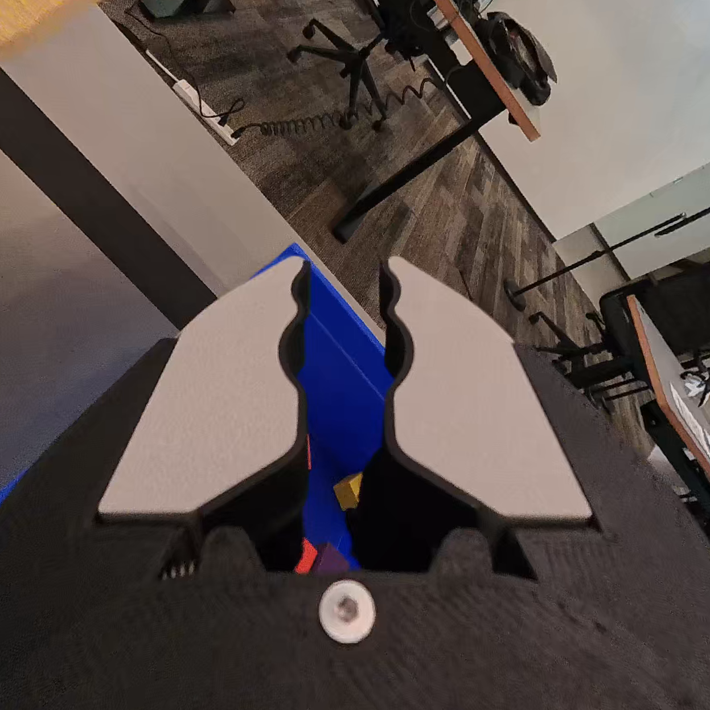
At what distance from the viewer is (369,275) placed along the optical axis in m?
1.907

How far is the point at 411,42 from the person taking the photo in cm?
189.9

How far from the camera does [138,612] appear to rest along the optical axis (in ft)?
0.174

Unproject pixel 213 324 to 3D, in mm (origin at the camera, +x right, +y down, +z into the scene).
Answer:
(-31, -8, 98)

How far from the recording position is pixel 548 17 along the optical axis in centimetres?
327.8

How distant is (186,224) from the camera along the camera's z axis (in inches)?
14.44

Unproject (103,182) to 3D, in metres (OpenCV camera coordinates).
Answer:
(-0.189, -0.132, 0.323)

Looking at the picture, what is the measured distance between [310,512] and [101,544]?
31.4 centimetres

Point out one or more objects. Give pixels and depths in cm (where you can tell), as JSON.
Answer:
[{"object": "yellow cube", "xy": [349, 492], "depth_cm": 37.3}, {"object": "purple cube", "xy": [332, 561]}]

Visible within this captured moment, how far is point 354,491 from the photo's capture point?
1.223 ft

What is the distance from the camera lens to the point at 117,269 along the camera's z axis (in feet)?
1.016

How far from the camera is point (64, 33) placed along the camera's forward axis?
338mm

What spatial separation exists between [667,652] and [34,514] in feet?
0.258
